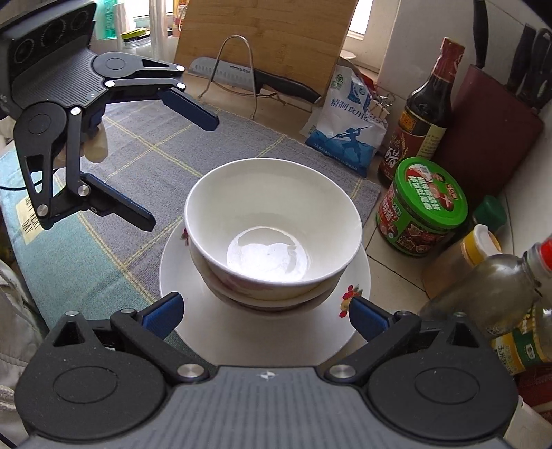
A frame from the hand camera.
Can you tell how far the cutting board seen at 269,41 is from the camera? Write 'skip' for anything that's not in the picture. about 0.370 metres
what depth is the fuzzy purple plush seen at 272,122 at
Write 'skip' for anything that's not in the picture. skip
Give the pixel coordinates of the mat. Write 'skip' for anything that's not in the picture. 137,155
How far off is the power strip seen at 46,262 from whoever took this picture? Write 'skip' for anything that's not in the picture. skip
